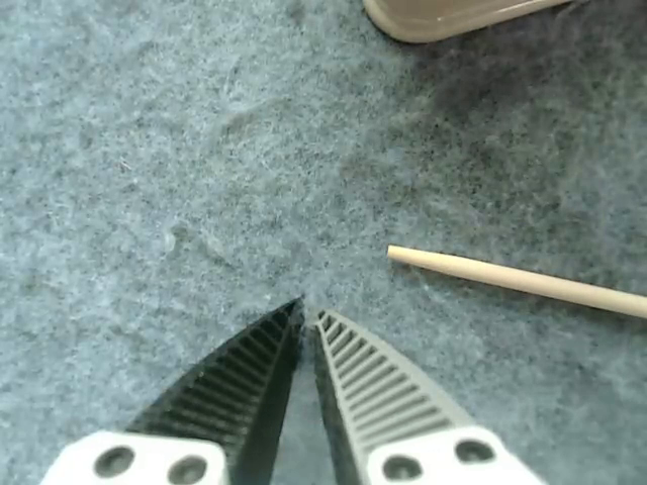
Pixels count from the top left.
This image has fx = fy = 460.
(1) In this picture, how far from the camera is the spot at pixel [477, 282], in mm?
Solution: Maybe 130mm.
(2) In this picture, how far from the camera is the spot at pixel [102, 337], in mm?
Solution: Maybe 141mm.
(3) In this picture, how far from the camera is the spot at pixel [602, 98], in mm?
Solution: Maybe 130mm.
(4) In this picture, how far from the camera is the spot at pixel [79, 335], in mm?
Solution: Maybe 142mm.
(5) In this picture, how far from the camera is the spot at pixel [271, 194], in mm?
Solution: Maybe 138mm.
